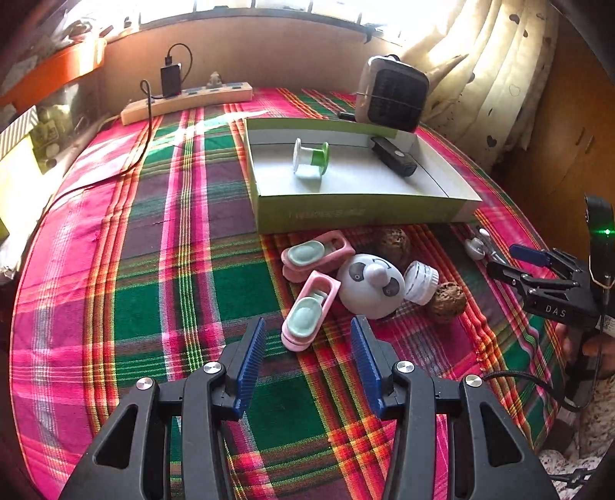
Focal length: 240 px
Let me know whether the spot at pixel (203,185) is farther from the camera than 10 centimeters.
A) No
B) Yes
B) Yes
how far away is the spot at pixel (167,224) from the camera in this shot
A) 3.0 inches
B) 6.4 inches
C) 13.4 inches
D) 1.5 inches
B) 6.4 inches
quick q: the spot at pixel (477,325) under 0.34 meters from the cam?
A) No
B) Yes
B) Yes
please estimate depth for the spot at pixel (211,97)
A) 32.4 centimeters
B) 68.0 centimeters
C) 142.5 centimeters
A) 32.4 centimeters
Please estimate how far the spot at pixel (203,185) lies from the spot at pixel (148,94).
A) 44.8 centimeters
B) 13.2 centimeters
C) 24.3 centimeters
B) 13.2 centimeters
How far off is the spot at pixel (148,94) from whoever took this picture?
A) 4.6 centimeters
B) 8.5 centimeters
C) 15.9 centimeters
C) 15.9 centimeters
